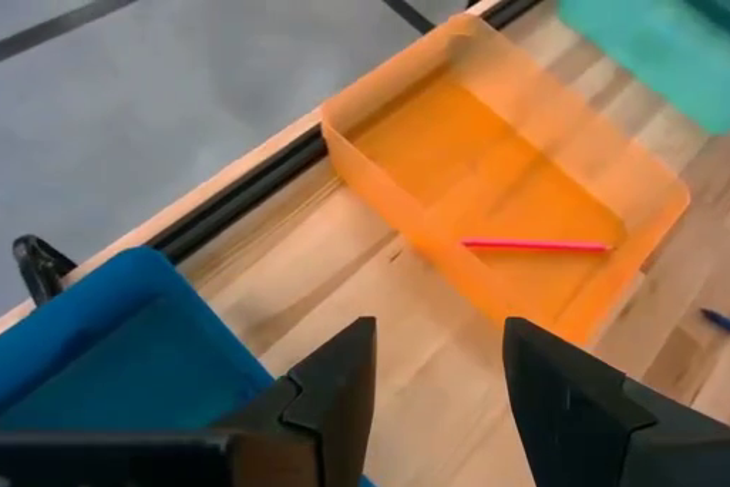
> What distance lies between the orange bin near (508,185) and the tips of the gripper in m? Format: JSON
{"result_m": 0.345}
